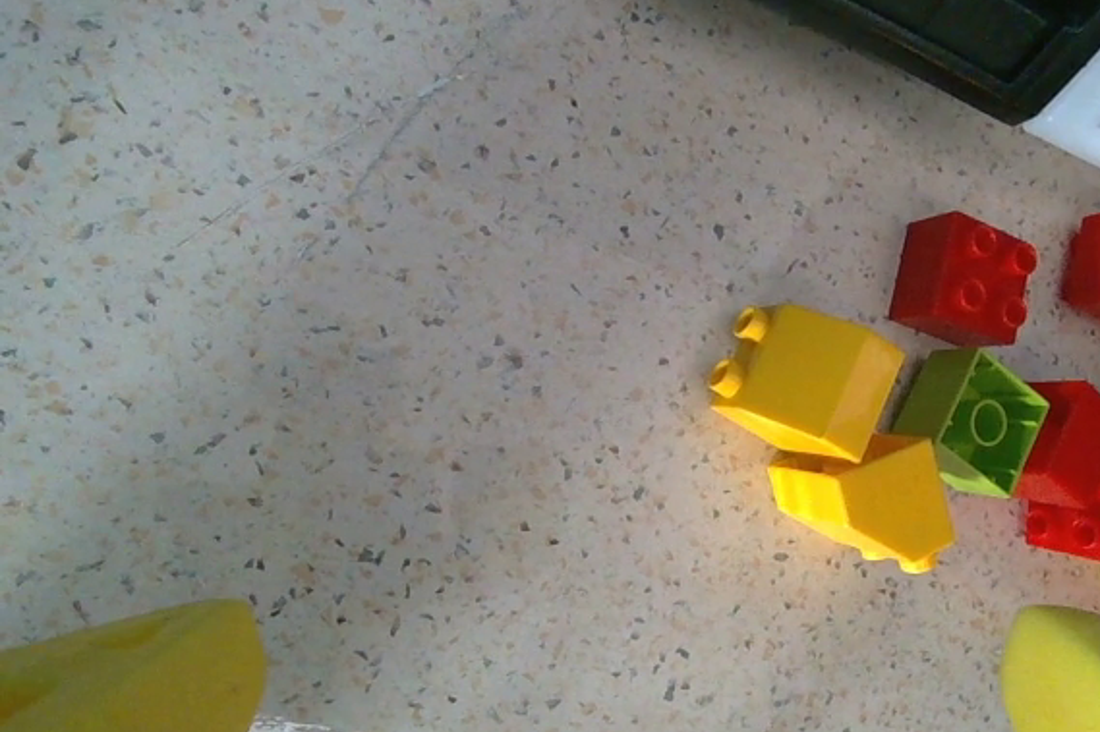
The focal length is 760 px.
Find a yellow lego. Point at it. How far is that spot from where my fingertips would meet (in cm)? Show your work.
Where the fingertips would meet: pixel (628, 642), depth ~ 9.3 cm
Yellow lego: pixel (805, 381), depth ~ 18.8 cm
Forward = object depth - fingertip depth = 18.8 - 9.3 = 9.5 cm
Right of the fingertips ~ 4.5 cm
Down from the fingertips ~ -3.0 cm
Total distance = sqrt(forward**2 + right**2 + down**2) = sqrt(9.5**2 + 4.5**2 + (-3.0)**2) = 10.9 cm
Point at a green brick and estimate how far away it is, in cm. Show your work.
Pixel: (981, 416)
Edge pixels: (910, 390), (1030, 450)
Size in pixels = sqrt((1030 - 910)**2 + (450 - 390)**2) = 134 px
Real size ~ 3.7 cm
Distance = focal length * real size / size in pixels = 760 * 3.7 / 134 = 21.0 cm
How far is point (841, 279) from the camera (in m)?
0.221
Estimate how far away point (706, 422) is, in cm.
20.4
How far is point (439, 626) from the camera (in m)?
0.178
